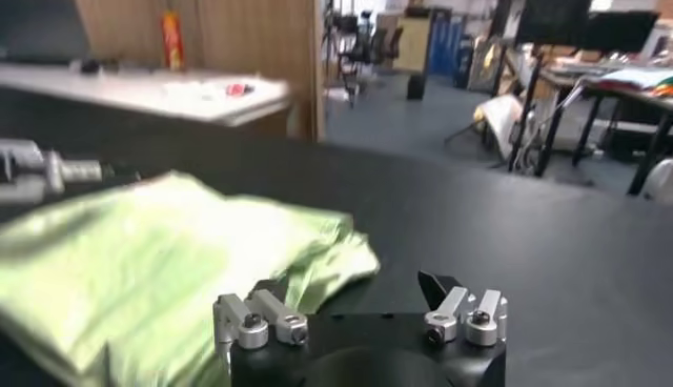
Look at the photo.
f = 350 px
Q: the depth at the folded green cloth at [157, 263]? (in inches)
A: 11.0
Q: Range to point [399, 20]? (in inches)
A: 255.8
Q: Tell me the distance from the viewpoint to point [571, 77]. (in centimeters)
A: 194.2
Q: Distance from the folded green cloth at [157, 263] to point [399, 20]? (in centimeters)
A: 720.9
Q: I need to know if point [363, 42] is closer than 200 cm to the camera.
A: no
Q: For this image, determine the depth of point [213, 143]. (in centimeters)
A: 61.7
